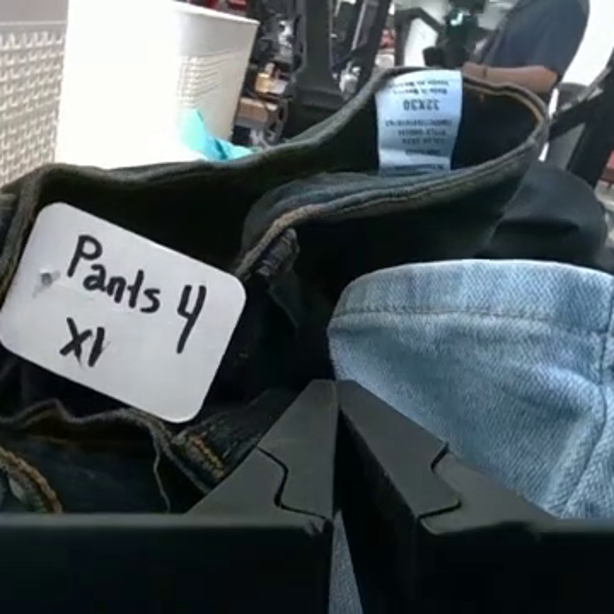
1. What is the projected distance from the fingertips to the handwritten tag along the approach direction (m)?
0.021
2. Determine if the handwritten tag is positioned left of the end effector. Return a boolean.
true
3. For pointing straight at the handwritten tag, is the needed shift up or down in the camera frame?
up
